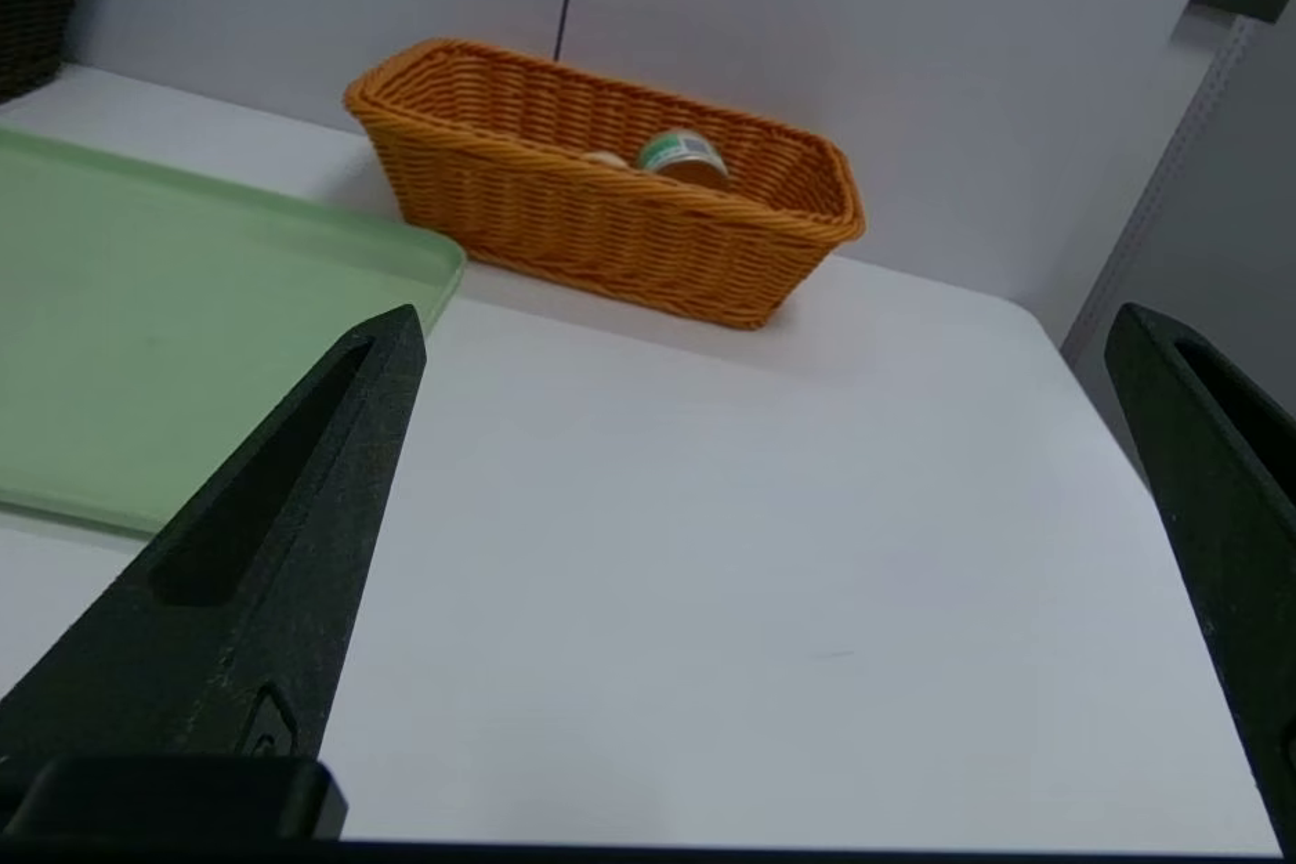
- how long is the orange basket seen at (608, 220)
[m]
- About 0.266 m.
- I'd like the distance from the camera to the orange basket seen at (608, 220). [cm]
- About 49.4 cm.
